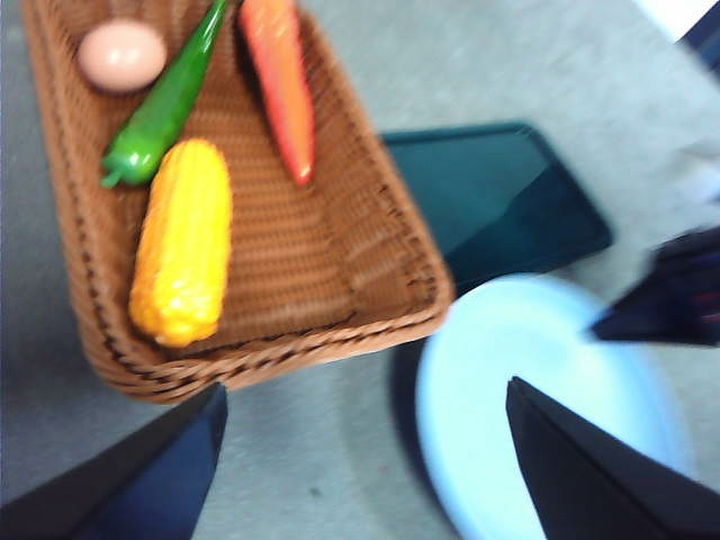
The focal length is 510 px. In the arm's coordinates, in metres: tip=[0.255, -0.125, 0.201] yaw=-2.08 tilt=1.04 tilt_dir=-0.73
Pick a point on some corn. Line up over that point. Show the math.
Corn: at (182, 241)
Going straight down, the gripper lands at: (249, 533)
Error right in the image: about -0.062 m
Error up in the image: about 0.123 m
Image right, in the arm's axes = (cos(yaw), sin(yaw)) = (cos(-2.08), sin(-2.08)) = (-0.487, -0.873)
Image up, in the arm's axes = (-sin(yaw), cos(yaw)) = (0.873, -0.487)
Move = error right * image right + error up * image up = -0.062 * (-0.487, -0.873) + 0.123 * (0.873, -0.487) = (0.138, -0.006) m
New position = tip + move = (0.255, -0.125) + (0.138, -0.006) = (0.393, -0.131) m
Length of the move = sqrt(0.138^2 + (-0.006)^2) = 0.138 m
Lined up before moving (within 0.02 m)? 0.138 >= 0.02, so no
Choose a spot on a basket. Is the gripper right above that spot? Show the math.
Basket: at (371, 282)
Going straight down, the gripper lands at: (249, 533)
Error right in the image: about 0.056 m
Error up in the image: about 0.148 m
Image right, in the arm's axes = (cos(yaw), sin(yaw)) = (cos(-2.08), sin(-2.08)) = (-0.487, -0.873)
Image up, in the arm's axes = (-sin(yaw), cos(yaw)) = (0.873, -0.487)
Move = error right * image right + error up * image up = 0.056 * (-0.487, -0.873) + 0.148 * (0.873, -0.487) = (0.102, -0.121) m
New position = tip + move = (0.255, -0.125) + (0.102, -0.121) = (0.357, -0.246) m
Length of the move = sqrt(0.102^2 + (-0.121)^2) = 0.158 m
Lined up (within 0.02 m)? 0.158 >= 0.02, so no
